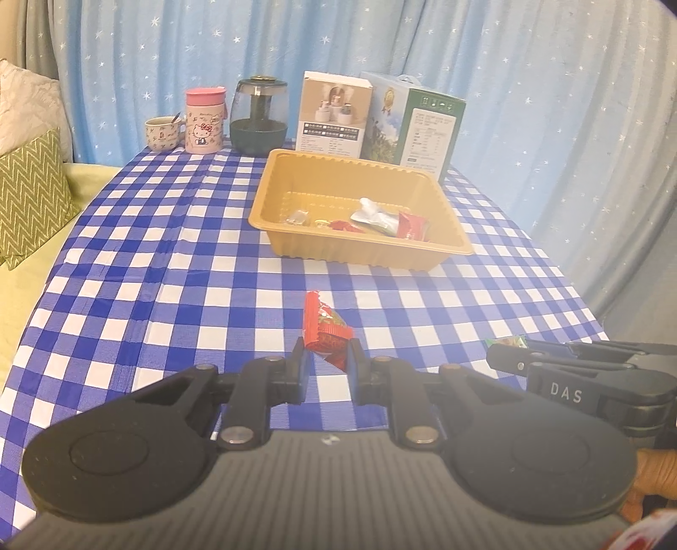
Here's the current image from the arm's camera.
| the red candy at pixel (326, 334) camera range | 0.14 metres |
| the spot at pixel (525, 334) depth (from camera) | 0.34 metres |
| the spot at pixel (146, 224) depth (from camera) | 0.39 metres |
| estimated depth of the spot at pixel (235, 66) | 0.74 metres |
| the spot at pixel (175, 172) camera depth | 0.52 metres |
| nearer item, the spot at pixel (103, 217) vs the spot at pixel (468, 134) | the spot at pixel (103, 217) |
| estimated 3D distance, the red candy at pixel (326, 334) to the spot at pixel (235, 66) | 0.89 metres |
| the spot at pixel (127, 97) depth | 0.83 metres |
